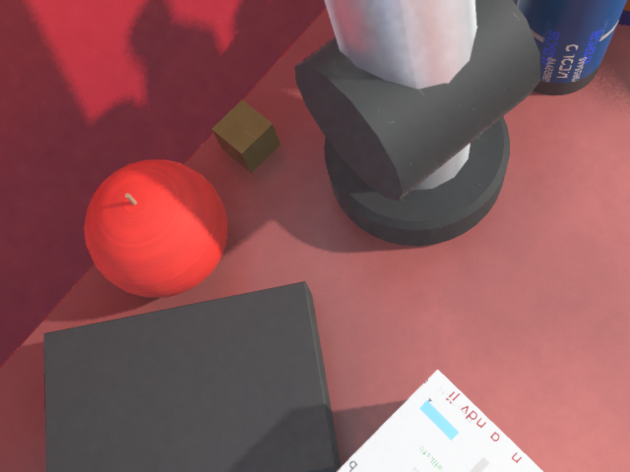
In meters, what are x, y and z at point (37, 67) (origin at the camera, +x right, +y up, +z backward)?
(-0.172, 0.105, -0.452)

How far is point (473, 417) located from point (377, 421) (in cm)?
9.7

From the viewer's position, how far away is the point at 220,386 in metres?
0.397

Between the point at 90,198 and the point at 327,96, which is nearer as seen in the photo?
the point at 327,96

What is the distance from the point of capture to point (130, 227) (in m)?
0.392

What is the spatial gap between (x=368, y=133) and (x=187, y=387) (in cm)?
17.6

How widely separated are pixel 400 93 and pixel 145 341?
204 mm

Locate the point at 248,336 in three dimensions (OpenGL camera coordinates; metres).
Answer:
(-0.037, -0.057, -0.405)

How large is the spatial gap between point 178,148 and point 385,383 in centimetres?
31.1

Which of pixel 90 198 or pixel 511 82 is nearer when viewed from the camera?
pixel 511 82

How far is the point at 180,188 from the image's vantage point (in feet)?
1.320

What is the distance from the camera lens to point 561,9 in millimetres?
393

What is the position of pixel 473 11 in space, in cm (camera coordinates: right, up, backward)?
(7.2, 10.2, -32.1)

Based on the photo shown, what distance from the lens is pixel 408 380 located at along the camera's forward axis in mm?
416

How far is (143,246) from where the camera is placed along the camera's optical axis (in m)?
0.392

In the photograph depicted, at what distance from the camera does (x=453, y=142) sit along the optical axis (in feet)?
1.146

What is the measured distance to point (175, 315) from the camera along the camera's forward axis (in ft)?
1.365

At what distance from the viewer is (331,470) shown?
0.387 meters

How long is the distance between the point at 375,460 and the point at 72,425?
7.05 inches

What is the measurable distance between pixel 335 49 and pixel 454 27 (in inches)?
2.40

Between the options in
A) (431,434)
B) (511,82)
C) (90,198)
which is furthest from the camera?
(90,198)

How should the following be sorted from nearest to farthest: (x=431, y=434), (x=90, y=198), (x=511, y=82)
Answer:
(x=431, y=434) → (x=511, y=82) → (x=90, y=198)
